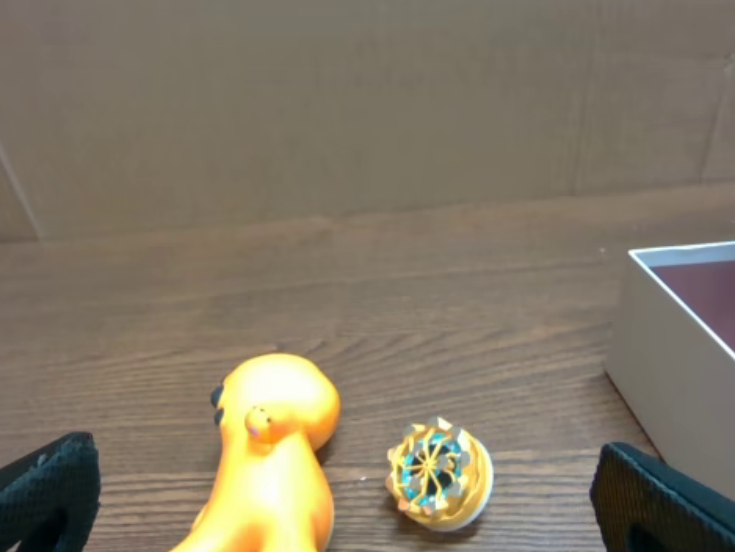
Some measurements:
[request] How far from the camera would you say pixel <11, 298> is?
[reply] Maybe 19.9 in.
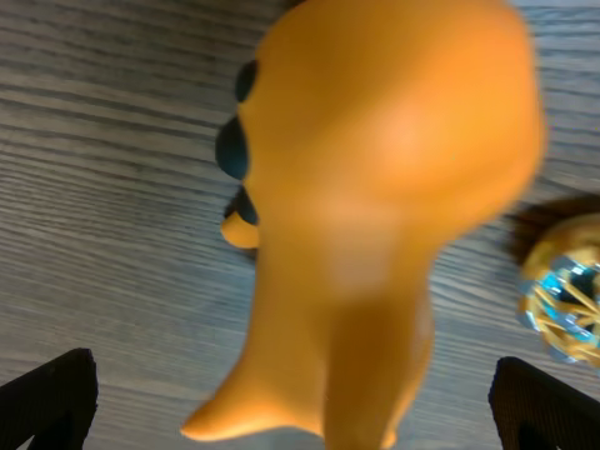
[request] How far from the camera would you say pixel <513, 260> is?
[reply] Maybe 6.0 in.
